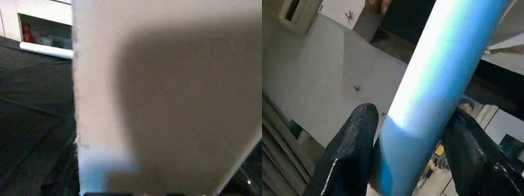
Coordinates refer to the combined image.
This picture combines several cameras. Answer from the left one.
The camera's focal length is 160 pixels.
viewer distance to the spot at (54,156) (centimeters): 23.3
